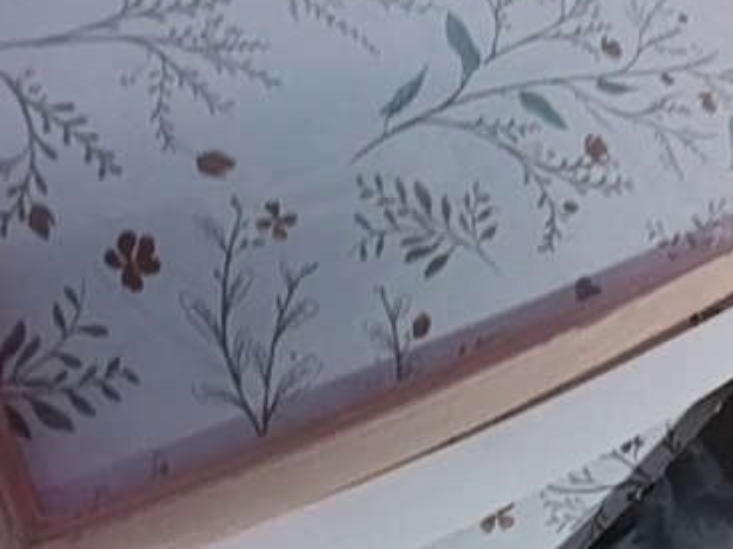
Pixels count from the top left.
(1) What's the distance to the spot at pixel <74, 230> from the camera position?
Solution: 191 mm.
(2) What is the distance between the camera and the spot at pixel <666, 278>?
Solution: 231 mm.
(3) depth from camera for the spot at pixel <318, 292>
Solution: 207 mm.
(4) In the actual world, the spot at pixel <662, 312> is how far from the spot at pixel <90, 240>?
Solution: 187 mm.
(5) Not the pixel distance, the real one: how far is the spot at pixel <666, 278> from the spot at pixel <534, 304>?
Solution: 52 mm.
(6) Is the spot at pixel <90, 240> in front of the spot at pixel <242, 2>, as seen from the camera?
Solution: Yes.
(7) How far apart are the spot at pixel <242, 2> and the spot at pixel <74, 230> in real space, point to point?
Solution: 98 mm.
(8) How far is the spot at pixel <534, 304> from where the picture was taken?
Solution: 227 mm.
